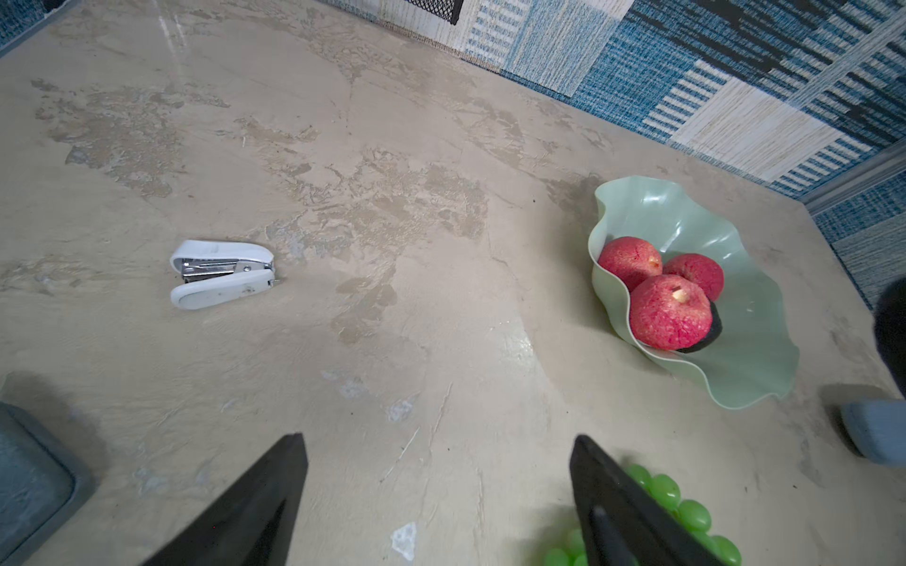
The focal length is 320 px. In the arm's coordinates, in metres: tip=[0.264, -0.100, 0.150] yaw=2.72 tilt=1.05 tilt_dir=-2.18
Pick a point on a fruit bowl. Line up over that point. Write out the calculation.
Fruit bowl: pixel (743, 368)
Going straight down, the gripper lands at: (367, 473)
Offset right in the picture ≈ 0.335 m
Offset up in the picture ≈ 0.077 m
Picture right, in the arm's axes = (cos(yaw), sin(yaw)) = (cos(2.72), sin(2.72)) = (-0.912, 0.409)
Picture up, in the arm's axes = (-sin(yaw), cos(yaw)) = (-0.409, -0.912)
Move = offset right * picture right + offset up * picture up = 0.335 * (-0.912, 0.409) + 0.077 * (-0.409, -0.912) = (-0.337, 0.067) m
Goal = tip + move = (0.264, -0.100) + (-0.337, 0.067) = (-0.073, -0.033) m
Length of the move = sqrt((-0.337)^2 + 0.067^2) = 0.344 m
Lined up to begin with (within 0.02 m)? 0.344 >= 0.02, so no
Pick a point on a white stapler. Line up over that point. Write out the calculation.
White stapler: pixel (224, 270)
Going straight down, the gripper lands at: (367, 473)
Offset right in the picture ≈ -0.109 m
Offset up in the picture ≈ 0.110 m
Picture right, in the arm's axes = (cos(yaw), sin(yaw)) = (cos(2.72), sin(2.72)) = (-0.912, 0.409)
Picture up, in the arm's axes = (-sin(yaw), cos(yaw)) = (-0.409, -0.912)
Move = offset right * picture right + offset up * picture up = -0.109 * (-0.912, 0.409) + 0.110 * (-0.409, -0.912) = (0.054, -0.145) m
Goal = tip + move = (0.264, -0.100) + (0.054, -0.145) = (0.318, -0.245) m
Length of the move = sqrt(0.054^2 + (-0.145)^2) = 0.155 m
Lined up to begin with (within 0.02 m)? 0.155 >= 0.02, so no
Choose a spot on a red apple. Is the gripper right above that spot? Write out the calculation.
Red apple: pixel (668, 303)
Going straight down, the gripper lands at: (367, 473)
Offset right in the picture ≈ 0.208 m
Offset up in the picture ≈ 0.103 m
Picture right, in the arm's axes = (cos(yaw), sin(yaw)) = (cos(2.72), sin(2.72)) = (-0.912, 0.409)
Picture up, in the arm's axes = (-sin(yaw), cos(yaw)) = (-0.409, -0.912)
Move = offset right * picture right + offset up * picture up = 0.208 * (-0.912, 0.409) + 0.103 * (-0.409, -0.912) = (-0.232, -0.009) m
Goal = tip + move = (0.264, -0.100) + (-0.232, -0.009) = (0.032, -0.109) m
Length of the move = sqrt((-0.232)^2 + (-0.009)^2) = 0.232 m
Lined up (within 0.02 m)? 0.232 >= 0.02, so no
